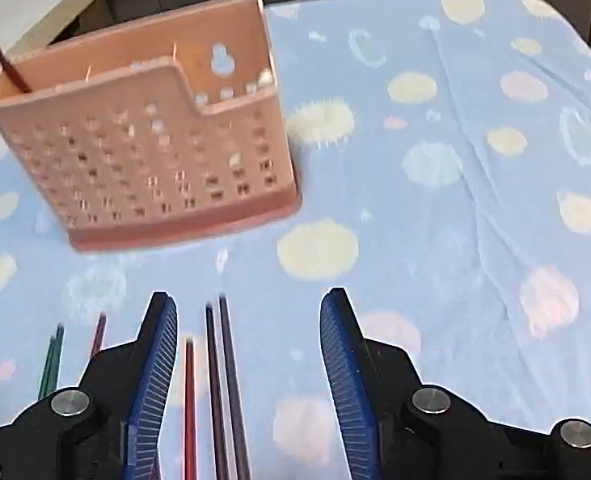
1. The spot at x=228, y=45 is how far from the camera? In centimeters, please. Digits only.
31.2
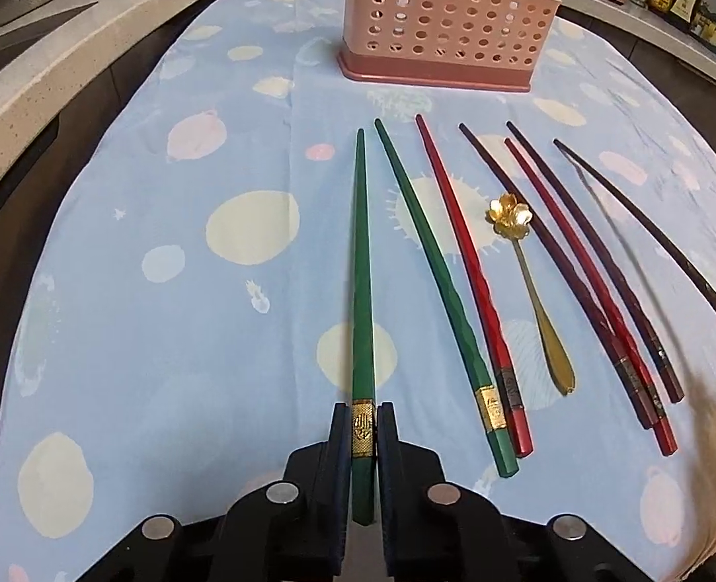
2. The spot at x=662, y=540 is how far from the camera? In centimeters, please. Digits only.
12.6
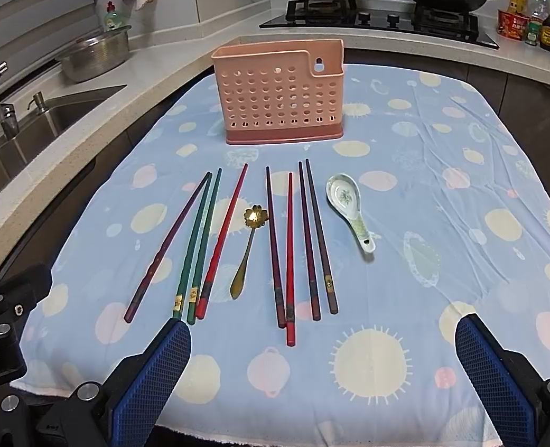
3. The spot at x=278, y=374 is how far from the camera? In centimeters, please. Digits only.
24.9
